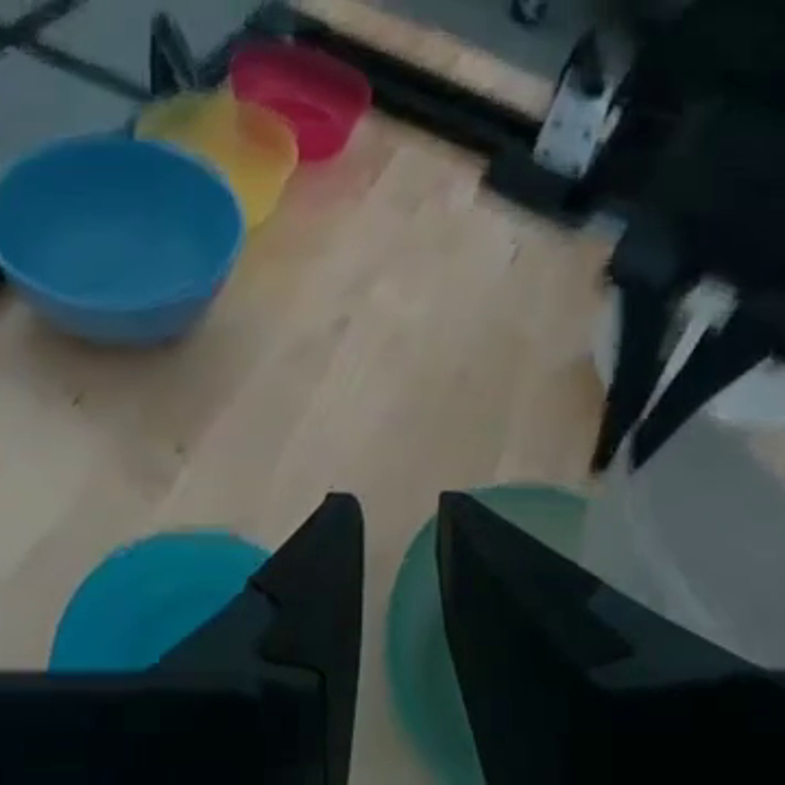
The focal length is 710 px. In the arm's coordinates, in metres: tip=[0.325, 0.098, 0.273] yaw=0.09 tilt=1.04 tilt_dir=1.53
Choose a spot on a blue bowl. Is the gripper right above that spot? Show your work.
Blue bowl: pixel (112, 214)
Spot straight below the gripper: below the picture
Offset right in the picture ≈ -0.117 m
Offset up in the picture ≈ 0.338 m
Picture right, in the arm's axes = (cos(yaw), sin(yaw)) = (cos(0.09), sin(0.09)) = (0.996, 0.090)
Picture up, in the arm's axes = (-sin(yaw), cos(yaw)) = (-0.090, 0.996)
Move = offset right × picture right + offset up × picture up = -0.117 × (0.996, 0.090) + 0.338 × (-0.090, 0.996) = (-0.147, 0.326) m
Goal = tip + move = (0.325, 0.098) + (-0.147, 0.326) = (0.178, 0.424) m
Length of the move = √((-0.147)² + 0.326²) = 0.358 m
Lined up (within 0.02 m)? 0.358 ≥ 0.02, so no
